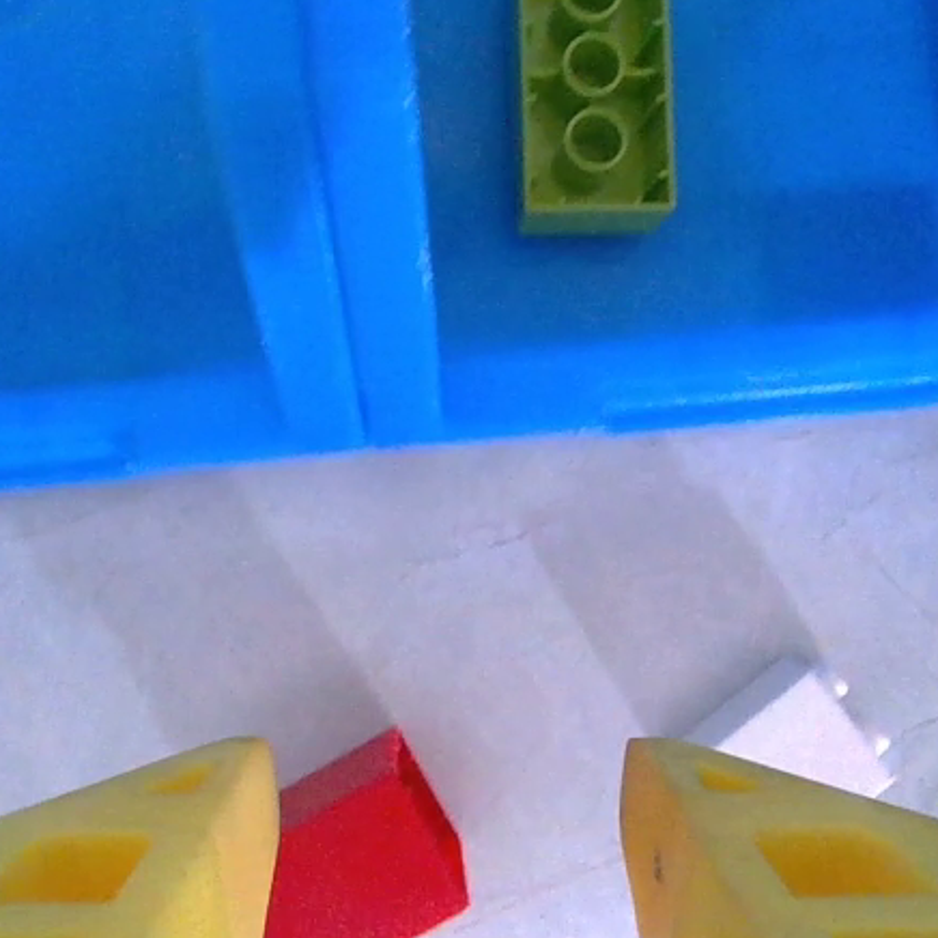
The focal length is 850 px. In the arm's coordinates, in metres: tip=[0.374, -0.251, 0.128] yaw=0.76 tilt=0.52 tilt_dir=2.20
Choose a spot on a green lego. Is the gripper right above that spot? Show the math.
Green lego: at (594, 87)
Going straight down, the gripper lands at: (414, 643)
Gap right in the image ≈ 0.039 m
Gap up in the image ≈ 0.121 m
Image right, in the arm's axes = (cos(yaw), sin(yaw)) = (cos(0.76), sin(0.76)) = (0.725, 0.689)
Image up, in the arm's axes = (-sin(yaw), cos(yaw)) = (-0.689, 0.725)
Move = gap right × image right + gap up × image up = 0.039 × (0.725, 0.689) + 0.121 × (-0.689, 0.725) = (-0.055, 0.115) m
Target = tip + move = (0.374, -0.251) + (-0.055, 0.115) = (0.319, -0.136) m
Distance to move = √((-0.055)² + 0.115²) = 0.127 m
Lined up (within 0.02 m)? 0.127 ≥ 0.02, so no
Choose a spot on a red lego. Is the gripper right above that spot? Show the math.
Red lego: at (358, 850)
Going straight down, the gripper lands at: (414, 643)
Gap right in the image ≈ -0.013 m
Gap up in the image ≈ -0.036 m
Image right, in the arm's axes = (cos(yaw), sin(yaw)) = (cos(0.76), sin(0.76)) = (0.725, 0.689)
Image up, in the arm's axes = (-sin(yaw), cos(yaw)) = (-0.689, 0.725)
Move = gap right × image right + gap up × image up = -0.013 × (0.725, 0.689) + (-0.036) × (-0.689, 0.725) = (0.015, -0.035) m
Target = tip + move = (0.374, -0.251) + (0.015, -0.035) = (0.389, -0.286) m
Distance to move = √(0.015² + (-0.035)²) = 0.038 m
Lined up (within 0.02 m)? 0.038 ≥ 0.02, so no
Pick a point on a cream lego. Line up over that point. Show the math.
Cream lego: at (794, 721)
Going straight down, the gripper lands at: (414, 643)
Gap right in the image ≈ 0.083 m
Gap up in the image ≈ -0.017 m
Image right, in the arm's axes = (cos(yaw), sin(yaw)) = (cos(0.76), sin(0.76)) = (0.725, 0.689)
Image up, in the arm's axes = (-sin(yaw), cos(yaw)) = (-0.689, 0.725)
Move = gap right × image right + gap up × image up = 0.083 × (0.725, 0.689) + (-0.017) × (-0.689, 0.725) = (0.072, 0.045) m
Target = tip + move = (0.374, -0.251) + (0.072, 0.045) = (0.446, -0.206) m
Distance to move = √(0.072² + 0.045²) = 0.085 m
Lined up to begin with (within 0.02 m)? 0.085 ≥ 0.02, so no
